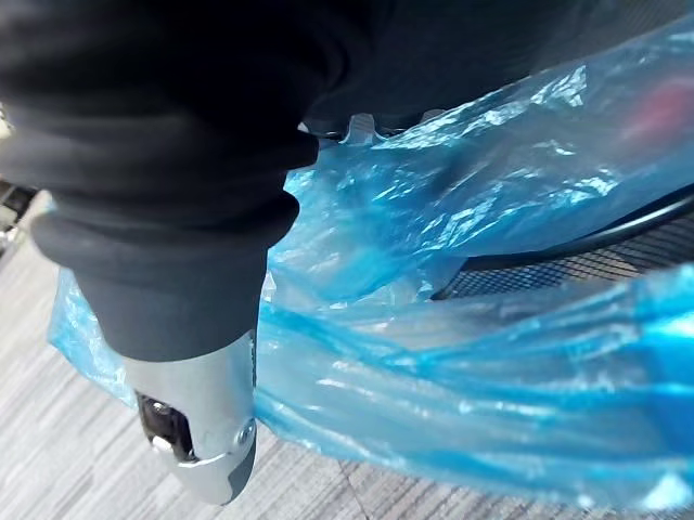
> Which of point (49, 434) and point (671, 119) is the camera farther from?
Point (49, 434).
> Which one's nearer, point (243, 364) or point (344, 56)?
Point (344, 56).
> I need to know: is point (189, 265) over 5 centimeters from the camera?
Yep.
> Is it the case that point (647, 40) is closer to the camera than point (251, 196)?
Nope.
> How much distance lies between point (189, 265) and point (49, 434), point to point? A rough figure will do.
Approximately 122 centimeters.
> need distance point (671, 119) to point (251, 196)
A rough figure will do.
Approximately 16 centimeters.
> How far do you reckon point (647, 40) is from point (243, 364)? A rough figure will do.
Approximately 19 centimeters.
